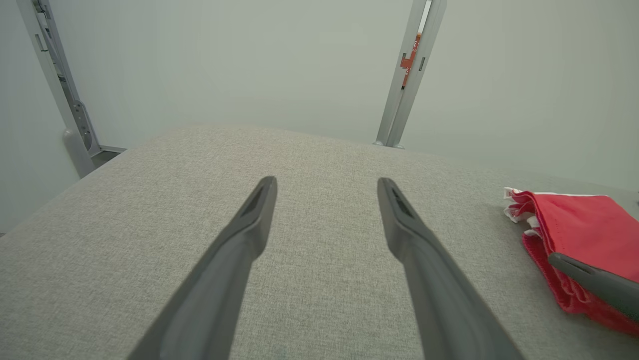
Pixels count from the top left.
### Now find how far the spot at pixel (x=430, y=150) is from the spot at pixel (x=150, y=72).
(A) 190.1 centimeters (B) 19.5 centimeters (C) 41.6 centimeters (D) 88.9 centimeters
(D) 88.9 centimeters

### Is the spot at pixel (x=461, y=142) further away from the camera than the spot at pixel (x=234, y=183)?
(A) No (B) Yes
(B) Yes

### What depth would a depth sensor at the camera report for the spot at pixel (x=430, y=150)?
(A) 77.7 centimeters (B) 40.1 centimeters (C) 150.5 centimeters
(A) 77.7 centimeters

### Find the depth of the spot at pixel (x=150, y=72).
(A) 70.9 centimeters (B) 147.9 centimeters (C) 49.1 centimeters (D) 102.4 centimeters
(A) 70.9 centimeters

